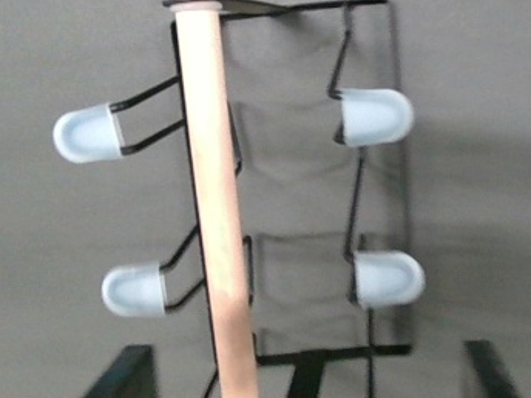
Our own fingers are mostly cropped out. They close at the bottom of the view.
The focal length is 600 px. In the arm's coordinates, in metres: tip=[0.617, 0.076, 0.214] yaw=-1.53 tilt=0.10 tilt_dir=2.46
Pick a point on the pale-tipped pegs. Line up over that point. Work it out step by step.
Pale-tipped pegs: pixel (375, 116)
Where the gripper would land: (350, 228)
Error right in the picture: about 0.017 m
Error up in the picture: about 0.069 m
Picture right, in the arm's axes = (cos(yaw), sin(yaw)) = (cos(-1.53), sin(-1.53)) = (0.041, -0.999)
Picture up, in the arm's axes = (-sin(yaw), cos(yaw)) = (0.999, 0.041)
Move = error right * picture right + error up * picture up = 0.017 * (0.041, -0.999) + 0.069 * (0.999, 0.041) = (0.070, -0.014) m
Goal = tip + move = (0.617, 0.076) + (0.070, -0.014) = (0.687, 0.062) m
Distance to move = sqrt(0.070^2 + (-0.014)^2) = 0.071 m
Lined up before moving (within 0.02 m)? 0.071 >= 0.02, so no
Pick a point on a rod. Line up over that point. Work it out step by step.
Rod: pixel (223, 250)
Where the gripper would land: (350, 228)
Error right in the picture: about -0.035 m
Error up in the picture: about 0.026 m (measured in the arm's xy plane; from this camera angle, the point appears below the landing spot)
Picture right, in the arm's axes = (cos(yaw), sin(yaw)) = (cos(-1.53), sin(-1.53)) = (0.041, -0.999)
Picture up, in the arm's axes = (-sin(yaw), cos(yaw)) = (0.999, 0.041)
Move = error right * picture right + error up * picture up = -0.035 * (0.041, -0.999) + 0.026 * (0.999, 0.041) = (0.025, 0.036) m
Goal = tip + move = (0.617, 0.076) + (0.025, 0.036) = (0.642, 0.112) m
Distance to move = sqrt(0.025^2 + 0.036^2) = 0.044 m
Lined up before moving (within 0.02 m)? 0.044 >= 0.02, so no
